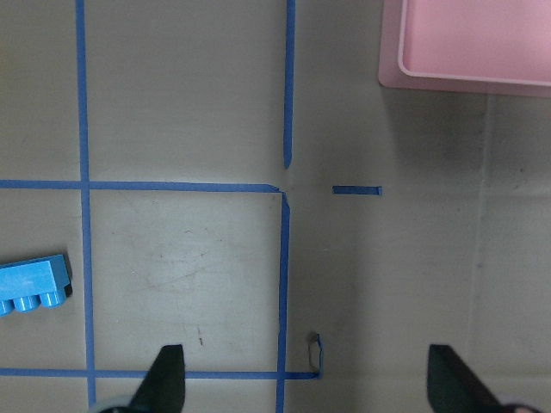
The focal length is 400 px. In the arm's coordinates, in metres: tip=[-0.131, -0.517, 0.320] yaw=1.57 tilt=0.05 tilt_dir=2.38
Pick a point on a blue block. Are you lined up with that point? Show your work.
Blue block: pixel (32, 285)
Going straight down, the gripper lands at: (280, 235)
Gap right in the picture: about -0.288 m
Gap up in the picture: about -0.048 m
Picture right, in the arm's axes = (cos(yaw), sin(yaw)) = (cos(1.57), sin(1.57)) = (0.001, 1.000)
Picture up, in the arm's axes = (-sin(yaw), cos(yaw)) = (-1.000, 0.001)
Move = gap right * picture right + gap up * picture up = -0.288 * (0.001, 1.000) + (-0.048) * (-1.000, 0.001) = (0.048, -0.288) m
Goal = tip + move = (-0.131, -0.517) + (0.048, -0.288) = (-0.083, -0.805) m
Distance to move = sqrt(0.048^2 + (-0.288)^2) = 0.292 m
Lined up (within 0.02 m)? 0.292 >= 0.02, so no
